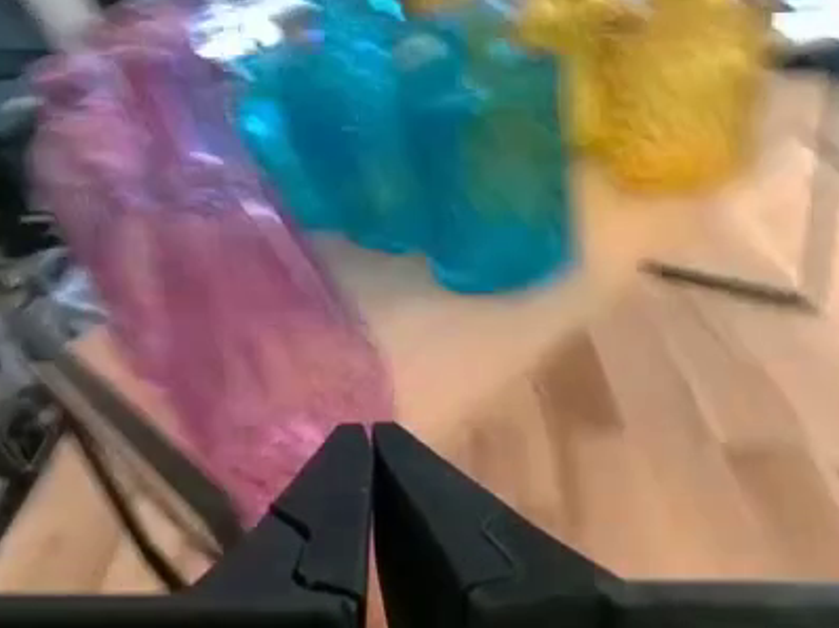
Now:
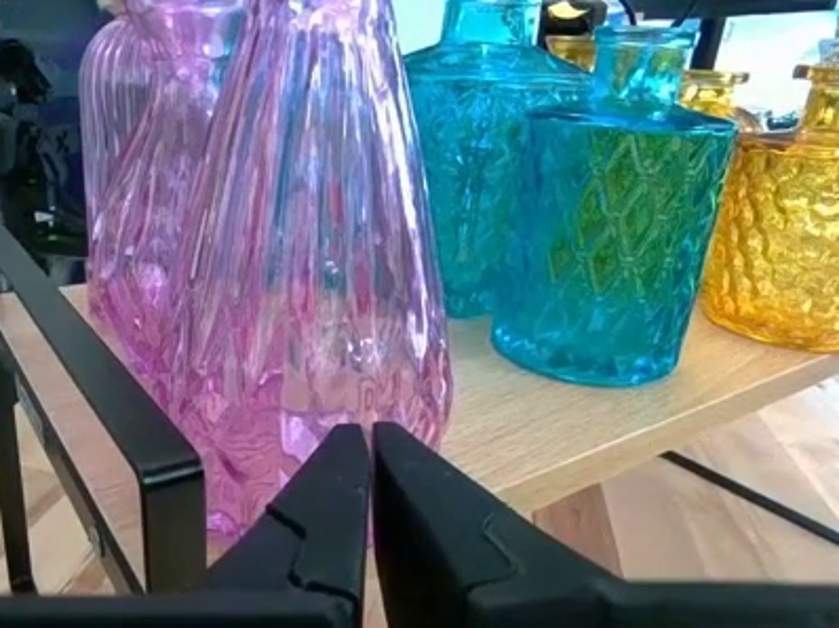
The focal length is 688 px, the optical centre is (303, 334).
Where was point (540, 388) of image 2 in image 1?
[475, 311]
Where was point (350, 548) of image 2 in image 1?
on the gripper
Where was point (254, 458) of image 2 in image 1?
[269, 471]
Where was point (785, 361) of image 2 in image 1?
[675, 216]
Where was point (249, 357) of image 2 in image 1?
[243, 413]
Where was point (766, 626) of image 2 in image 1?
on the gripper
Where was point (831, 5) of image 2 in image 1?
out of view
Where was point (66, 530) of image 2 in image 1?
[164, 498]
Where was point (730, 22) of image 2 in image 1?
out of view
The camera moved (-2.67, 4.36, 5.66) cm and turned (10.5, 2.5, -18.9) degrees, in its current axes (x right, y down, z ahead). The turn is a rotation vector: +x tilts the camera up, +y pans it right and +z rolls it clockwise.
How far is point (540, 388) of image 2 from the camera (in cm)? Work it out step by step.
Same point in image 1: (475, 311)
Lens distortion: small
With the camera's turn undone = (475, 311) rotated by (-10.5, -2.5, 18.9) degrees = (424, 488)
Shift in x = 424 - 540 = -116 px
Pixels from centre = 424 - 303 = 121 px
Depth = (focal length * move right - pixels from centre * move ahead) / shift = (688 * (-2.67) - 121 * 5.66) / (-116) = (-1836.96 - 684.86) / (-116) = -2521.82 / (-116) = 21.7 cm
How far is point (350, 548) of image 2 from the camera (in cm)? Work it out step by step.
Same point in image 1: it moves with the camera, so can't triangulate
Estimated depth ≈ 6.6 cm
